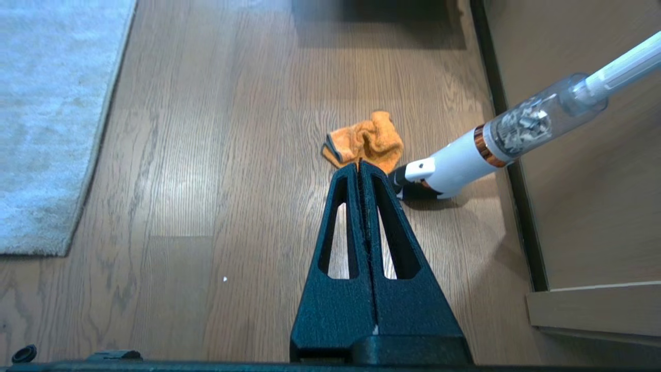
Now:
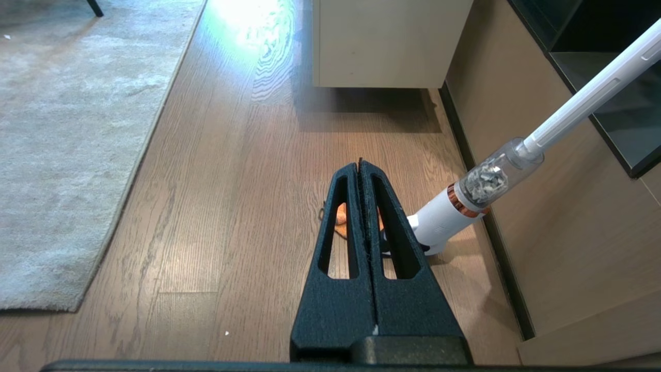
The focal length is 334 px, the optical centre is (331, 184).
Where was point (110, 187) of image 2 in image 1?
[83, 117]
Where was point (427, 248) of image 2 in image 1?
[440, 194]
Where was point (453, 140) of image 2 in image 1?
[480, 59]
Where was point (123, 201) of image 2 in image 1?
[100, 134]
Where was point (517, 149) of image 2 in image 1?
[575, 89]
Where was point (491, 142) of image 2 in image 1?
[529, 67]
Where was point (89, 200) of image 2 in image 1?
[61, 132]
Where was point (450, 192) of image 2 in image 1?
[477, 136]
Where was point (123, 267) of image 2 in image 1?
[109, 209]
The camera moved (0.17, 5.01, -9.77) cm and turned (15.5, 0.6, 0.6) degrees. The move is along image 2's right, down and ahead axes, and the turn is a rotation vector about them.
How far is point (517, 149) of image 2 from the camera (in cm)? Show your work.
Match in image 1: (575, 89)
Lens distortion: small
With the camera's turn undone = (575, 89) rotated by (-15.5, -0.6, -0.6) degrees = (560, 180)
Disparity in x = 560 − 517 = 43 px
Pixels from centre = 560 − 331 = 229 px
Depth = (focal length × move right − pixels from centre × move ahead) ÷ disparity = (334 × 0.17 − 229 × (-9.77)) ÷ 43 = (56.78 − (-2237.33)) ÷ 43 = 2294.11 ÷ 43 = 53.4 cm
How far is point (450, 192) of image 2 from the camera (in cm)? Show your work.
Match in image 1: (477, 136)
Lens distortion: small
With the camera's turn undone = (477, 136) rotated by (-15.5, -0.6, -0.6) degrees = (472, 225)
Disparity in y = 225 − 192 = 33 px
Pixels from centre = 225 − 184 = 41 px
Depth = (focal length × move down − pixels from centre × move ahead) ÷ disparity = (334 × 5.01 − 41 × (-9.77)) ÷ 33 = (1673.34 − (-400.57)) ÷ 33 = 2073.91 ÷ 33 = 62.8 cm
